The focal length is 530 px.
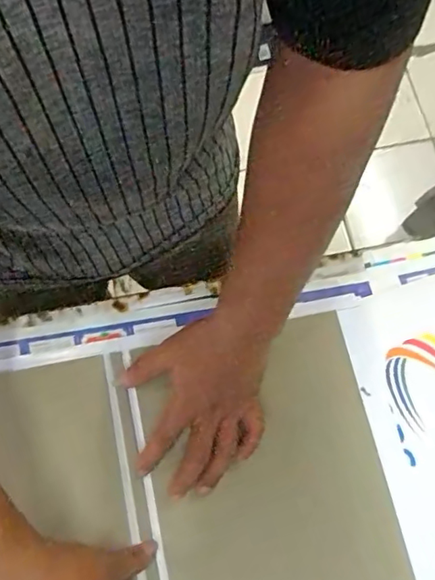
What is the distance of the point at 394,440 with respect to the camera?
487 millimetres

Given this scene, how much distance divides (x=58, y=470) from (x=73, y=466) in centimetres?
1.4

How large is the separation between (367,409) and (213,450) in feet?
0.506

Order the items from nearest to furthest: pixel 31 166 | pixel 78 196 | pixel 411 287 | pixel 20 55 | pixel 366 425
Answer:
pixel 20 55, pixel 31 166, pixel 78 196, pixel 366 425, pixel 411 287

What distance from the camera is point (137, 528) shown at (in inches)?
17.42

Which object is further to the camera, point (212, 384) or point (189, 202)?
point (189, 202)

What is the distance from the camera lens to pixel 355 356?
1.678 feet

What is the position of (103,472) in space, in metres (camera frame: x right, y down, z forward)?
(-0.104, 0.165, 0.458)

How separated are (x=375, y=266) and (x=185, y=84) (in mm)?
334

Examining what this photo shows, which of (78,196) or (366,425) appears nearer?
(78,196)

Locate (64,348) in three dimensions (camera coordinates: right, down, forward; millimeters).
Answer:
(-148, 57, 496)

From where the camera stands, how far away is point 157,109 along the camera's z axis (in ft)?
0.970

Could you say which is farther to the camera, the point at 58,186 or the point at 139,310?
the point at 139,310

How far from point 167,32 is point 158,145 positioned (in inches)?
3.37

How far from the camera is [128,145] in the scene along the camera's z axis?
1.048 ft

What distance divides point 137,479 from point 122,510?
0.098 ft

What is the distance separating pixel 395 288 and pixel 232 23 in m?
0.365

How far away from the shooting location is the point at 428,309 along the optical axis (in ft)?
1.760

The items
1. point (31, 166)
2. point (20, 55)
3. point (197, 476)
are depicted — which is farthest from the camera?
point (197, 476)

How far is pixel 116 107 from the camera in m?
0.289

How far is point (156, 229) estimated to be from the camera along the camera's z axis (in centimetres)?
53.0

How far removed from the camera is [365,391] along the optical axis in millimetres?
501

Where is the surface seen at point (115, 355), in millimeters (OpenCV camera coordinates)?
(-98, 64, 496)
